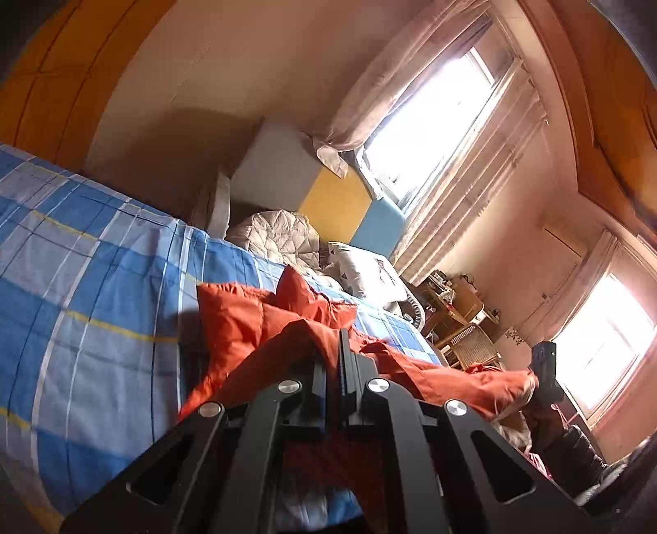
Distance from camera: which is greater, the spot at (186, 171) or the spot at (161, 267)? The spot at (186, 171).
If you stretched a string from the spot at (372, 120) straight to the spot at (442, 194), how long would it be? 0.78 m.
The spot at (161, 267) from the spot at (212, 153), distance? 1.15 m.
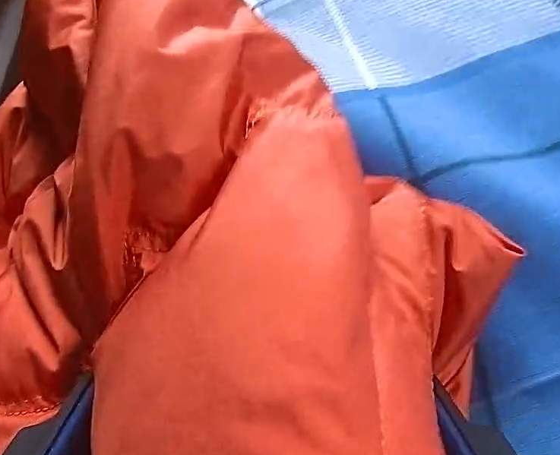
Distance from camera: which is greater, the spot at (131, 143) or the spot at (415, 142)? The spot at (415, 142).
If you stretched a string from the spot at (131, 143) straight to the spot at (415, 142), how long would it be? 0.09 m.
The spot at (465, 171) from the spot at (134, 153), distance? 0.10 m.
